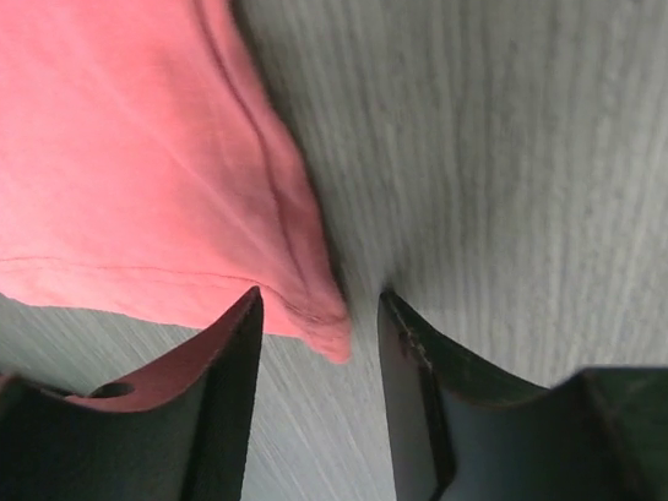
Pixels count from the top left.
Question: Which sits in front relative to the camera, the spot at pixel (77, 110) or the spot at pixel (212, 299)?
Answer: The spot at pixel (77, 110).

Question: If you measured straight from the spot at pixel (618, 301) to the spot at pixel (511, 239) with a ruler, what would you get?
Answer: About 3.3 cm.

Question: Report the depth value at the spot at pixel (618, 301).
Answer: About 12.2 cm.

